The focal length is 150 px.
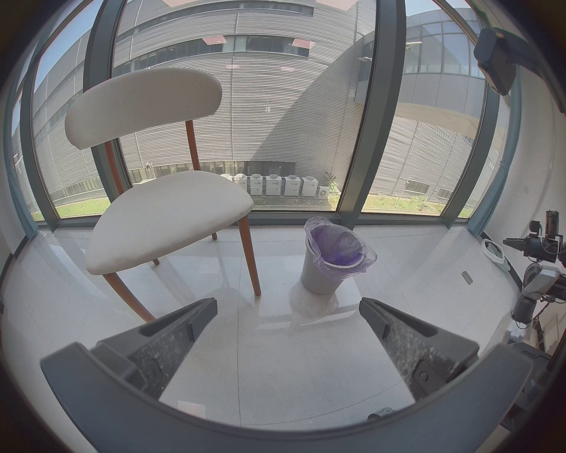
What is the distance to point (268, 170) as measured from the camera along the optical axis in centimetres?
79.6

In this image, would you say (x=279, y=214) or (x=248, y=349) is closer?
(x=248, y=349)

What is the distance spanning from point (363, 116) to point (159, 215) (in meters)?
0.932

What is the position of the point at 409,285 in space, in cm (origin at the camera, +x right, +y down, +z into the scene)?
(65.7, 30.4, 62.6)

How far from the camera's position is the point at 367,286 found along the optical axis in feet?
2.057

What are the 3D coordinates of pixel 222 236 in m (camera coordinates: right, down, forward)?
(-0.321, 0.050, 0.781)

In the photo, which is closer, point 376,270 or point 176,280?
point 176,280

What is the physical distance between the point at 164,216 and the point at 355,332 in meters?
0.668

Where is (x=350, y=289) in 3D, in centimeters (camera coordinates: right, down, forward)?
(29.9, 27.6, 61.4)

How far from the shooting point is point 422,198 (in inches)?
40.33

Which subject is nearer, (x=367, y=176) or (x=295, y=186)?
(x=367, y=176)

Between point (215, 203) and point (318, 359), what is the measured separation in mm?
538

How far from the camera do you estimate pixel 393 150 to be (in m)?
0.757

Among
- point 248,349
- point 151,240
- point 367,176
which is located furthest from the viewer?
point 367,176

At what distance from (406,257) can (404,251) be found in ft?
0.180

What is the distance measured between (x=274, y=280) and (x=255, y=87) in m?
0.848

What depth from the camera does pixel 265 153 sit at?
2.417 ft

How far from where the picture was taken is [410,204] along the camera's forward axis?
1.051 meters

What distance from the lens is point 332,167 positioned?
2.690ft

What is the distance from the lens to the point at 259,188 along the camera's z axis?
85.7 cm

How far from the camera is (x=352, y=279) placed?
0.659m

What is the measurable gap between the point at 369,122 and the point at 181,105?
799mm

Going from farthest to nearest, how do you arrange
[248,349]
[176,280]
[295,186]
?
[295,186], [176,280], [248,349]
